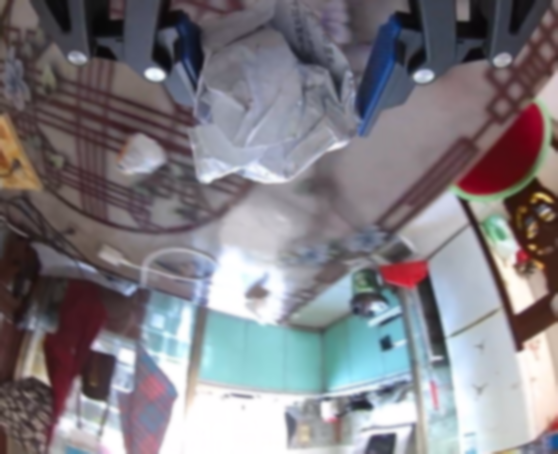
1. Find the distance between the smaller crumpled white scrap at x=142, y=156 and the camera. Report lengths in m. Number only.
0.262
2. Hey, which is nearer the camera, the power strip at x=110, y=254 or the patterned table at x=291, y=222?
patterned table
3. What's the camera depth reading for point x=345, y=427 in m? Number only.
2.614
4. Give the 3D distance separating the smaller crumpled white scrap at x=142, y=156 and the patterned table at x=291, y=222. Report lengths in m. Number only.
0.216
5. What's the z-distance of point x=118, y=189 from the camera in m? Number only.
0.355
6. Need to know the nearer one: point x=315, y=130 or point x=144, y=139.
point x=315, y=130
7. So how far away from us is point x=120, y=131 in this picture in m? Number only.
0.280
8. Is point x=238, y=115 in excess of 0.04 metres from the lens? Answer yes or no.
yes
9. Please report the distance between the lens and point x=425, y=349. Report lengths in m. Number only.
1.367
